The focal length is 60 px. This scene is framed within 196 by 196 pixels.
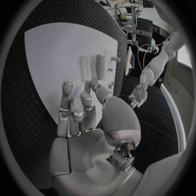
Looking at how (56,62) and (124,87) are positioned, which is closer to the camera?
(56,62)

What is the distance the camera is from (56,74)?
86 millimetres

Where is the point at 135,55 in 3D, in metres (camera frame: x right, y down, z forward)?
(1.477, -1.290, 1.502)

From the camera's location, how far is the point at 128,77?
203.6 centimetres

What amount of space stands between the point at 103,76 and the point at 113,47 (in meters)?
0.17

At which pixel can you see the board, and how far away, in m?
[53, 53], 0.068 m

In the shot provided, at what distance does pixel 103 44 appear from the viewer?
0.16 metres

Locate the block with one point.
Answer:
[99, 65]

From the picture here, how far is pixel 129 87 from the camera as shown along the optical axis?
1.59 m

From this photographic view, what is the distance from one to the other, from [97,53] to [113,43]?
145 mm

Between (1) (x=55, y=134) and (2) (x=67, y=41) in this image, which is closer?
(2) (x=67, y=41)

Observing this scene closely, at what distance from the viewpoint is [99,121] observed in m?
0.37

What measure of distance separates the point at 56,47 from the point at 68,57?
0.03m

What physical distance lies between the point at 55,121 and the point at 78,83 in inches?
3.90

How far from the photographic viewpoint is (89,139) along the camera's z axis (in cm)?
6.7

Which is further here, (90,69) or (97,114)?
(97,114)

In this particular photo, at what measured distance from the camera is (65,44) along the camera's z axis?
7.9cm

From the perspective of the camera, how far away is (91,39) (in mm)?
120

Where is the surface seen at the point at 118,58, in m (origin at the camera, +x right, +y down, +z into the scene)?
(0.097, -0.138, 0.206)
